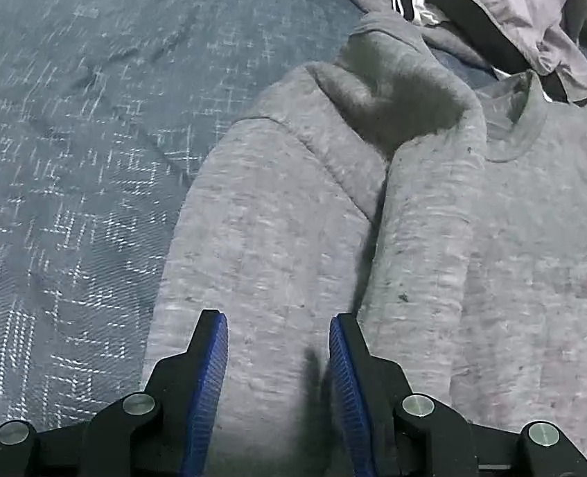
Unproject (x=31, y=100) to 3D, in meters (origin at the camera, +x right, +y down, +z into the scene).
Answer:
(-0.128, -0.066, 0.173)

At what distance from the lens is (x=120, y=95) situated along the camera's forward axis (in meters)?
0.20

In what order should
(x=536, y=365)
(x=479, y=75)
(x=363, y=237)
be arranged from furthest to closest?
1. (x=479, y=75)
2. (x=363, y=237)
3. (x=536, y=365)

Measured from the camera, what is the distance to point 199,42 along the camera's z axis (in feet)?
0.80

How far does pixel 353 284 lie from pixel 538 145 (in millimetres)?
198

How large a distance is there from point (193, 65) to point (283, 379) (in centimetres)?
18.1

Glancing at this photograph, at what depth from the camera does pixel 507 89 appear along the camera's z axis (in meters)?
0.32

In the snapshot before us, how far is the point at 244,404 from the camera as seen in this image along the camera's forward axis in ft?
0.42

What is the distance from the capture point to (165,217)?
0.536 ft

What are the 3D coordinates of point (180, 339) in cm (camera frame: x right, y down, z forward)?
(-3.4, 3.1, 12.4)

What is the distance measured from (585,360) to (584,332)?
0.01 m

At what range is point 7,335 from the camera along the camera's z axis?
0.12m

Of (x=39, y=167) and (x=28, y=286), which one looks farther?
(x=39, y=167)

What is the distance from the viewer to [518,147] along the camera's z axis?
10.34 inches

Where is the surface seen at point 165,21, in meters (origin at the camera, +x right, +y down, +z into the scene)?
(-0.084, -0.144, 0.249)

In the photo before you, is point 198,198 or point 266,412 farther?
point 198,198

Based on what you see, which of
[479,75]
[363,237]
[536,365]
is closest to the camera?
[536,365]

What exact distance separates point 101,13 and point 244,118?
146 millimetres

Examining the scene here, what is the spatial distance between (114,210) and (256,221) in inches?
2.22

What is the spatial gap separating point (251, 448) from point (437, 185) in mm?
114

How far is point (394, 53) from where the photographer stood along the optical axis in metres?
0.20

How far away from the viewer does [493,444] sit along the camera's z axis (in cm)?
7.1
